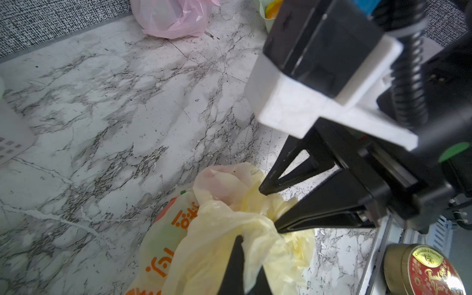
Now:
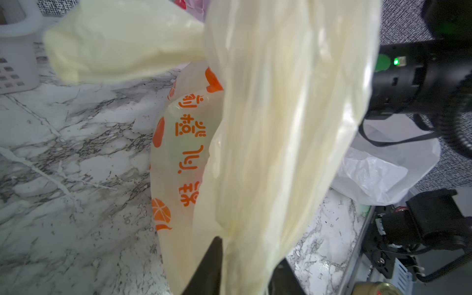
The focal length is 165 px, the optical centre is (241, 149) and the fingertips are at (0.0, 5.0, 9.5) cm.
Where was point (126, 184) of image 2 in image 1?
[144, 211]
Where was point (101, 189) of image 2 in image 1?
[123, 222]
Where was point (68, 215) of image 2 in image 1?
[104, 253]
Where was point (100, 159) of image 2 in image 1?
[114, 194]
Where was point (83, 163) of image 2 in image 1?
[101, 202]
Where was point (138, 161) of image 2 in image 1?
[148, 185]
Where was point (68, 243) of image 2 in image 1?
[112, 277]
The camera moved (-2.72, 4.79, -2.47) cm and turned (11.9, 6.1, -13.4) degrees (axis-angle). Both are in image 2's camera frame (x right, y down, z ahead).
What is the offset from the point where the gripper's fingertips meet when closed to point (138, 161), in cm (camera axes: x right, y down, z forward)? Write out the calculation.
Same point in image 1: (148, 185)
Lens distortion: small
Corrected for the turn = (148, 185) rotated by (-11.9, -6.1, 13.4) degrees = (106, 198)
Shift in y = 198 - 161 = 37 px
Pixels from centre = 198 - 149 = 49 px
Depth = (focal length × move down - pixels from centre × move ahead) / shift = (165 × 4.79 - 49 × (-2.47)) / 37 = (790.35 - (-121.03)) / 37 = 911.38 / 37 = 24.6 cm
Right of the camera ≈ -15.4 cm
Down from the camera ≈ 1.6 cm
Offset = (right, down, depth) - fingertips = (-15.4, 1.6, 24.6) - (0.0, 5.0, 9.5) = (-15.4, -3.4, 15.1) cm
Between the fingers? no
